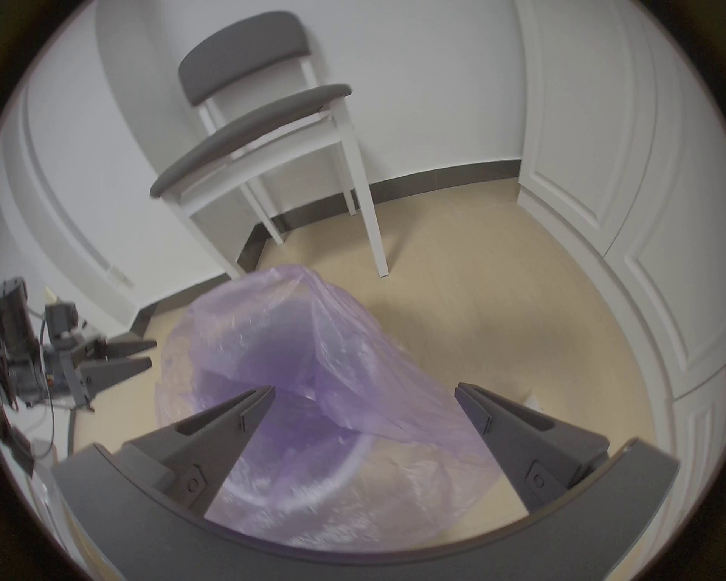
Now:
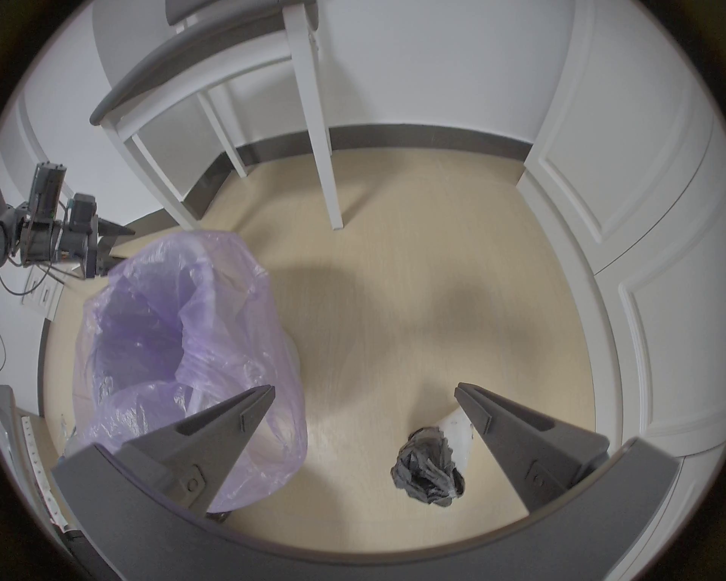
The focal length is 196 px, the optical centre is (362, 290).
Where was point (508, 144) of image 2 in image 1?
[500, 166]
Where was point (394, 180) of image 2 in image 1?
[417, 226]
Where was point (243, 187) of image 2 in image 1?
[283, 253]
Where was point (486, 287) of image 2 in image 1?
[520, 296]
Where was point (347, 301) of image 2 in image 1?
[411, 335]
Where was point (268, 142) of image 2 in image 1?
[297, 211]
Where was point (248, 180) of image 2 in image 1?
[286, 247]
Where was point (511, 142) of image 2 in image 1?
[502, 164]
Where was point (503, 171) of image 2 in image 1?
[503, 192]
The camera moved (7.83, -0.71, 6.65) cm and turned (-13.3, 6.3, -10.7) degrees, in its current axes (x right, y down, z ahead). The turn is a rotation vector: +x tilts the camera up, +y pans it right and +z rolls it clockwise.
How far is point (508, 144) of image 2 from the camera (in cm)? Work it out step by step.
In image 1: (500, 166)
Lens distortion: too large to triangulate
Depth ≈ 54.7 cm
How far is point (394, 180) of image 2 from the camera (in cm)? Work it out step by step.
In image 1: (417, 226)
Lens distortion: too large to triangulate
Depth ≈ 52.4 cm
